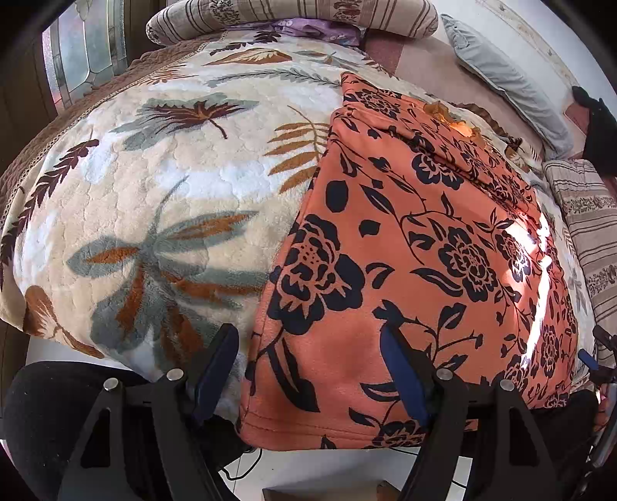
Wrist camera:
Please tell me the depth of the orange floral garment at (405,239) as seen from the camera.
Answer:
16 centimeters
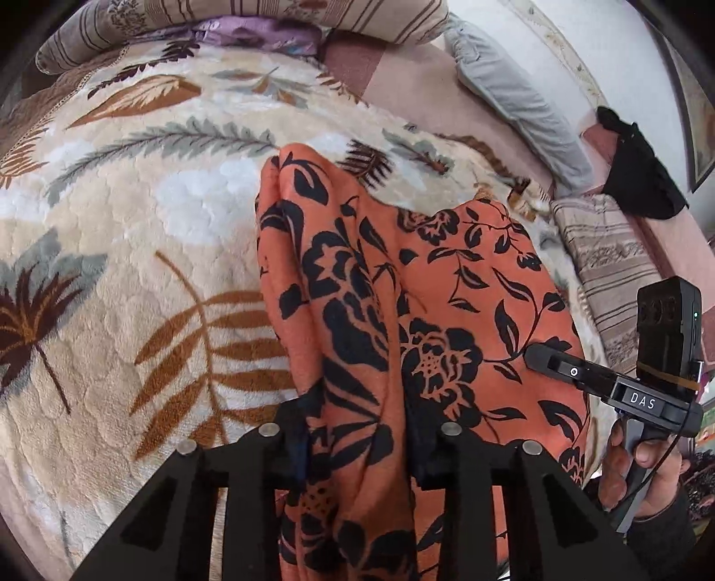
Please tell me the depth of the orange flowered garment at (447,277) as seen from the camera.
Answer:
17 centimeters
